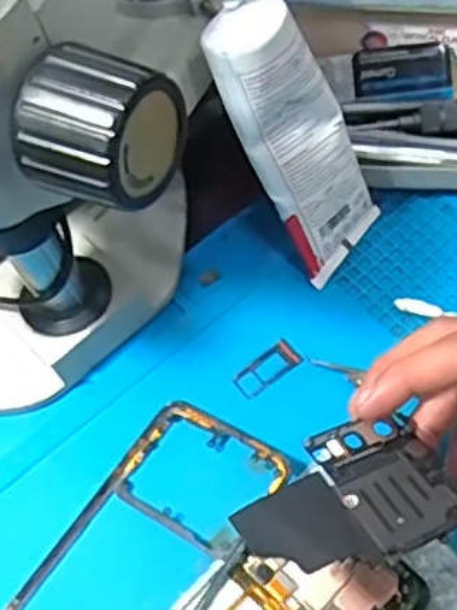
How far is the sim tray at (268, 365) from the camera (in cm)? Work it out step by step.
Endpoints: (239, 390), (294, 348)
Physical span: about 3.4 cm
Span in the image = sqrt((294 - 239)^2 + (390 - 348)^2) = 69 px
Focal length: about 830 px
Distance from the camera = focal length * physical span / span in the image = 830 * 3.4 / 69 = 40.9 cm
